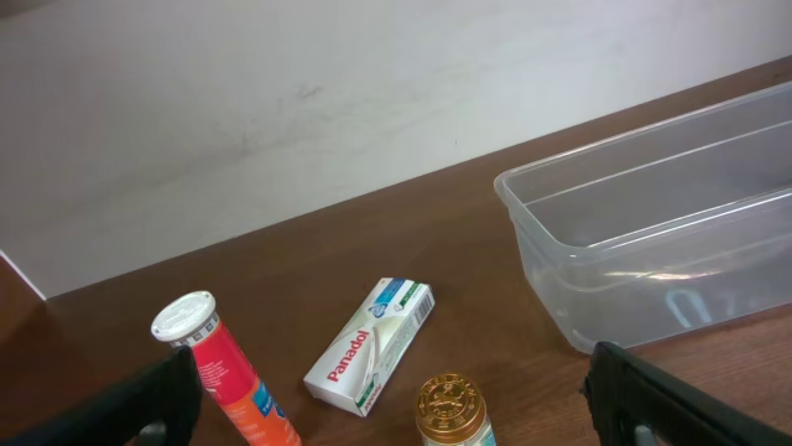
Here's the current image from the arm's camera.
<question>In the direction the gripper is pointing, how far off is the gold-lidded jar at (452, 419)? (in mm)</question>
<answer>71 millimeters</answer>
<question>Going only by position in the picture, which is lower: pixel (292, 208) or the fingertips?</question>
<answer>the fingertips</answer>
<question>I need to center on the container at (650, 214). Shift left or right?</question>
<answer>right</answer>
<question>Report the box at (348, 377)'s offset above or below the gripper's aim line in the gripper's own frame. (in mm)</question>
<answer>153 millimeters down</answer>
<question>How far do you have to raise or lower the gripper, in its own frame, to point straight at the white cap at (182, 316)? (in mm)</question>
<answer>59 millimeters down</answer>
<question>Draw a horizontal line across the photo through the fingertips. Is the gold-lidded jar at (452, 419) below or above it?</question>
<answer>below</answer>
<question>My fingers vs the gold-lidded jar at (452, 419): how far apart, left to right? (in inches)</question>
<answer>1.1 inches right</answer>
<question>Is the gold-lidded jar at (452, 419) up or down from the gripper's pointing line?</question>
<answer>down</answer>
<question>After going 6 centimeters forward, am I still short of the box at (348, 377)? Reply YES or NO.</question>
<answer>YES</answer>
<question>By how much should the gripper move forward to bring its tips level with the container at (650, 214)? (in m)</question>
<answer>0.254 meters</answer>
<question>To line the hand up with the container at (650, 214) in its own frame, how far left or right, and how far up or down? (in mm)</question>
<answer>226 millimeters right / 78 millimeters down</answer>
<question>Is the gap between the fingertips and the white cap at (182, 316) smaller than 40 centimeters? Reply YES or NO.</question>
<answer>YES</answer>
